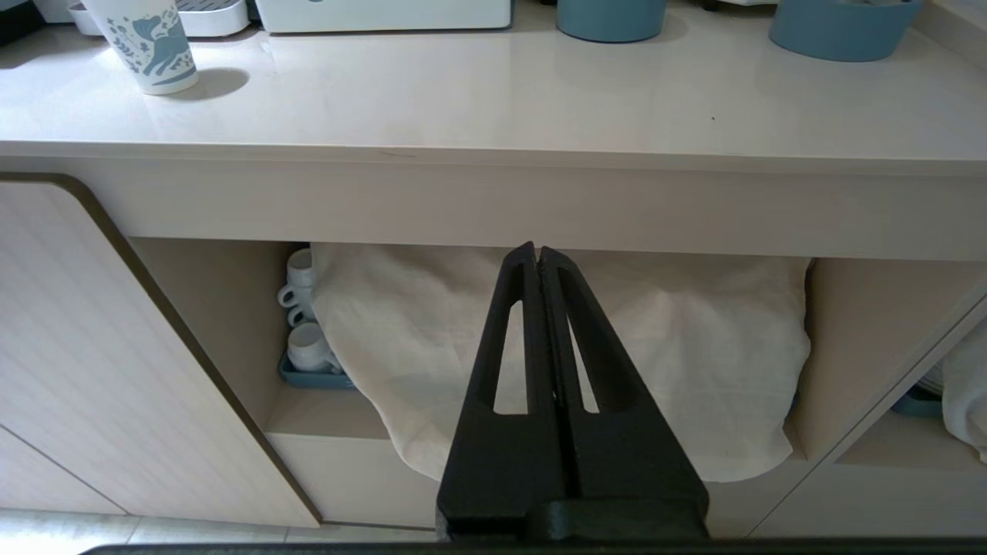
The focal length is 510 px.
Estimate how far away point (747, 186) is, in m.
0.391
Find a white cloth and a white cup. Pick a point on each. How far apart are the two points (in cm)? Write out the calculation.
White cloth: pixel (704, 311), depth ≈ 65.7 cm
White cup: pixel (310, 353), depth ≈ 77.2 cm
Gap across the image ≈ 56.2 cm
Depth gap = 77.2 − 65.7 = 11.5 cm
Distance = √(gap across the image² + depth gap²) = √(56.2² + 11.5²) = 57.4 cm
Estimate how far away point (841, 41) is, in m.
0.482
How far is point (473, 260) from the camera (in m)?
0.710
